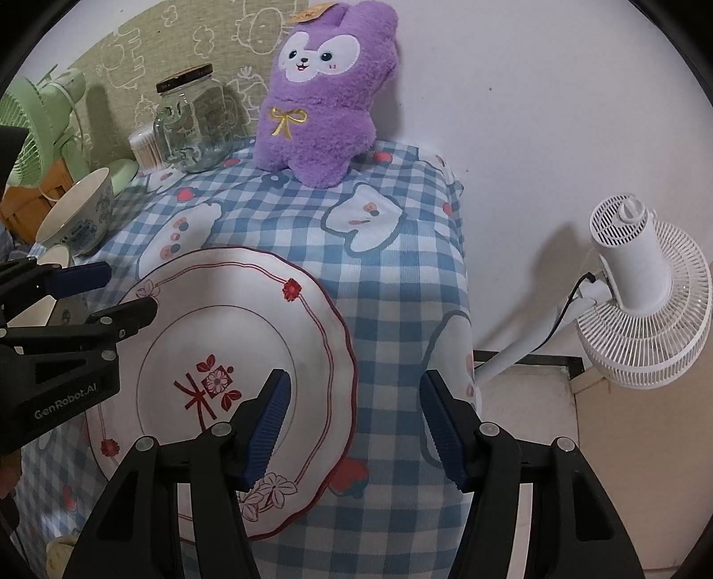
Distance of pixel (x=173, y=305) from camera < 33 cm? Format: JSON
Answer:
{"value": true}
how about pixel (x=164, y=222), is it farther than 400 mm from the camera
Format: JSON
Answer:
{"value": false}
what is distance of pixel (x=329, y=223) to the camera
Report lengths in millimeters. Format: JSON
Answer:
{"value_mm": 221}
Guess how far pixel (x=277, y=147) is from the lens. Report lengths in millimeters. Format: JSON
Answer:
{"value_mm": 232}
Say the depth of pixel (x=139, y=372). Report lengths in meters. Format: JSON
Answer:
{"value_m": 0.141}
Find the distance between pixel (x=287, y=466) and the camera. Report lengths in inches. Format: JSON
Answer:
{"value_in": 4.4}
